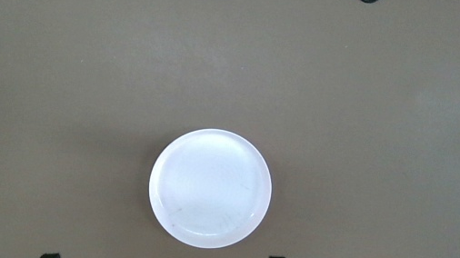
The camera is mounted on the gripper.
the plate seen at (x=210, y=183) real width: 185 millimeters
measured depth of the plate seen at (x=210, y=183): 542 millimeters
